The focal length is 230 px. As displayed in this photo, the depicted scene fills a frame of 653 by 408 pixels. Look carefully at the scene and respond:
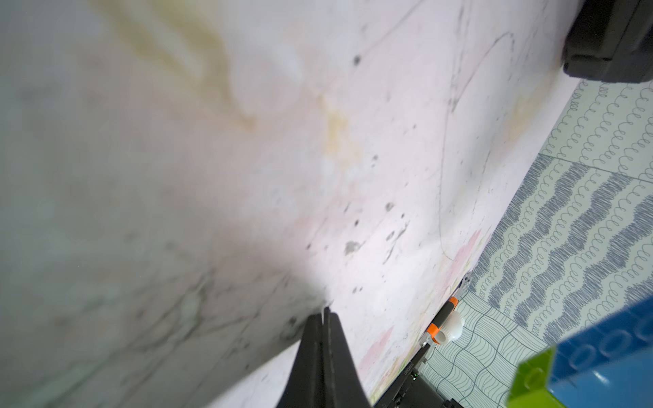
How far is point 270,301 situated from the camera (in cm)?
7.2

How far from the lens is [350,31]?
5.1 cm

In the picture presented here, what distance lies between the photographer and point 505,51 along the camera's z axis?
0.117 meters

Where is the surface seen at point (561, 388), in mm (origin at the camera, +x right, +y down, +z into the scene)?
(111, 82, 106)

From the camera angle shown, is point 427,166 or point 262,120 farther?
point 427,166

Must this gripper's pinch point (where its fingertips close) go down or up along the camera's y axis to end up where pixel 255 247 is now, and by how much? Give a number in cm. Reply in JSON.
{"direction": "up", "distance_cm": 3.9}

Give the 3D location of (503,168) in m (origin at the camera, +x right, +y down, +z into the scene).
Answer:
(0.200, -0.031, 0.252)

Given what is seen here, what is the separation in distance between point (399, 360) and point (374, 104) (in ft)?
1.232

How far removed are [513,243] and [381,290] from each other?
59.2cm

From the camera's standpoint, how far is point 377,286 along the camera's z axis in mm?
132

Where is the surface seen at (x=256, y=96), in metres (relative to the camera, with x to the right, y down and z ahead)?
(-0.012, -0.018, 0.043)

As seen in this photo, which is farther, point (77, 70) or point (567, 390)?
point (567, 390)

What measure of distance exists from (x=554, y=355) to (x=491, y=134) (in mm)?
128

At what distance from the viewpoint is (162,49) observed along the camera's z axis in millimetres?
32

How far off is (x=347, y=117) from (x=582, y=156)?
0.669m

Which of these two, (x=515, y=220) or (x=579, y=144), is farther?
(x=515, y=220)

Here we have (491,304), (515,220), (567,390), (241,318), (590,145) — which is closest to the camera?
(241,318)

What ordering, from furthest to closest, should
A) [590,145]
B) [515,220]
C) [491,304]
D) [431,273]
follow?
[491,304] → [515,220] → [590,145] → [431,273]

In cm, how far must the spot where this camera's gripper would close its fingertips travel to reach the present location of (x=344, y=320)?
2.8

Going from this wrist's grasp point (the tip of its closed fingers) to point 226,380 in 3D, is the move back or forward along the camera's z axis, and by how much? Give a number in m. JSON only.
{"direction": "back", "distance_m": 0.023}

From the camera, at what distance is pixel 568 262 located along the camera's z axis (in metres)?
0.485

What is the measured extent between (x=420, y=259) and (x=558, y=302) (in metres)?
0.575

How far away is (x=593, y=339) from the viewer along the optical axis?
10.9 centimetres

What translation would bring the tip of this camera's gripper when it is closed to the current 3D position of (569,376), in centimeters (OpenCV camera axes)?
(11.3, 2.5, 0.9)

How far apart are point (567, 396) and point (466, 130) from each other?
5.02 inches

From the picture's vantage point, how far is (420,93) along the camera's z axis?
80 millimetres

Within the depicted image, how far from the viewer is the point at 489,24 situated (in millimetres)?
93
